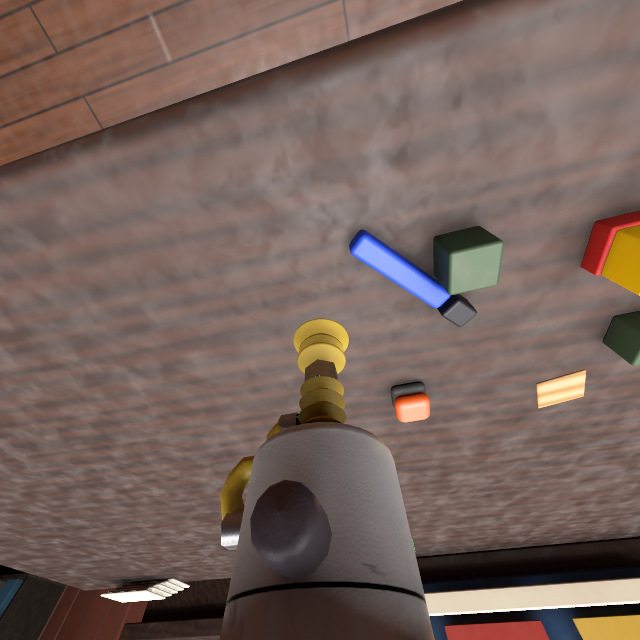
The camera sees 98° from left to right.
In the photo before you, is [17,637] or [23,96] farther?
[17,637]

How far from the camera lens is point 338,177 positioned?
0.872 feet

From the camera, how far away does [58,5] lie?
0.903m

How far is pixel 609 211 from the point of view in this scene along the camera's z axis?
0.288 m

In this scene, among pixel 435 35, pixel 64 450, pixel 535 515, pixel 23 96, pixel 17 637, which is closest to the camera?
pixel 435 35

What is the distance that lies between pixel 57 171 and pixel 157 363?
0.828ft

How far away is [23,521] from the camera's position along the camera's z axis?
748 mm

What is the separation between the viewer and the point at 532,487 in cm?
66.3

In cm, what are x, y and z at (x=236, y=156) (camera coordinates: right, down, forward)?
(-7.7, -15.1, 25.5)

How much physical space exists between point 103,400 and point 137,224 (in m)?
0.331

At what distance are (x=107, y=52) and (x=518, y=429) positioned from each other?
1667mm

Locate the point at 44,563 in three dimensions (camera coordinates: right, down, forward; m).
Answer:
(-0.968, 0.856, 0.968)

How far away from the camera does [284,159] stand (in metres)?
0.256

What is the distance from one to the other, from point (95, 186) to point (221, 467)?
549 millimetres

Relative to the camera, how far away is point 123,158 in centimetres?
25.4

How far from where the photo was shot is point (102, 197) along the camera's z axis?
27.4 cm

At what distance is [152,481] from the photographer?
0.623 m

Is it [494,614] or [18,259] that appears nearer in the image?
[18,259]

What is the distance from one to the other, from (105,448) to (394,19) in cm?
148.7

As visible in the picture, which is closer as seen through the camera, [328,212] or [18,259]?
[328,212]

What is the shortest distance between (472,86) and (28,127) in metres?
1.648

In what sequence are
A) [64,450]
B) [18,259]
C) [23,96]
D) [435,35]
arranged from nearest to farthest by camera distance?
[435,35] < [18,259] < [64,450] < [23,96]

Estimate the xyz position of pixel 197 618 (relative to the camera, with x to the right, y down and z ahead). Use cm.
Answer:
(-71.9, 175.2, 161.7)
